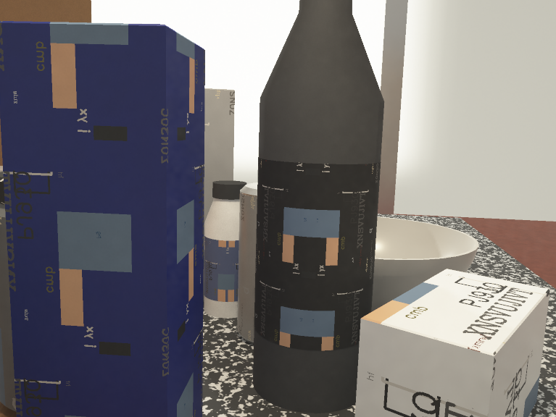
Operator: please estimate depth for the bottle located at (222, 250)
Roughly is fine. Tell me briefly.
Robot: The depth is 450 millimetres.
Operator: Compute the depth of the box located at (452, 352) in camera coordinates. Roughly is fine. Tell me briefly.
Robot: Looks like 238 millimetres.
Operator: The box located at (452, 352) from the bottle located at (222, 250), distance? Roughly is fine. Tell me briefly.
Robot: Looks like 249 millimetres.
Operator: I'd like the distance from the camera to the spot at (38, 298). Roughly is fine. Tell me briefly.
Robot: Somewhere near 214 millimetres.
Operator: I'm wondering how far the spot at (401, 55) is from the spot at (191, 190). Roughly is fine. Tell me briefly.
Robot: I get 2411 millimetres.
